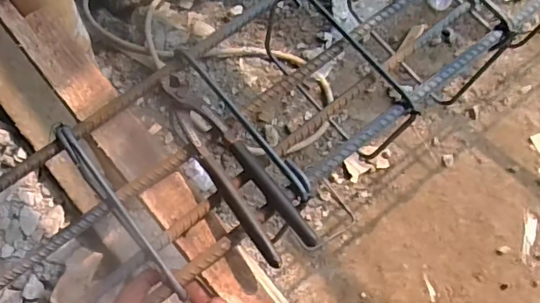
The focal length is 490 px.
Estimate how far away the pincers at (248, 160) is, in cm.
46.1
